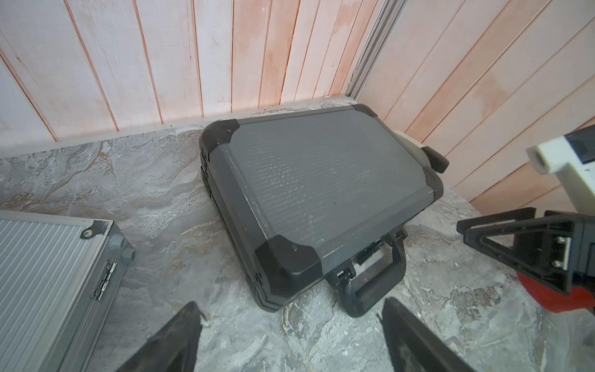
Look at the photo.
Query: By how much should the gripper move forward to bring its tips level with the grey case at <63, 266>?
Result: Roughly 5.9 centimetres
Query: The gripper must shift which way to line up with the grey case at <63, 266>, left or right?
Result: Left
Query: Distance the end effector must still advance to come level with the black carry handle at <358, 300>?
Result: Roughly 10.9 centimetres
Query: Estimate the left/right move needed to align the gripper with the black carry handle at <358, 300>.
Result: 8.1 centimetres right
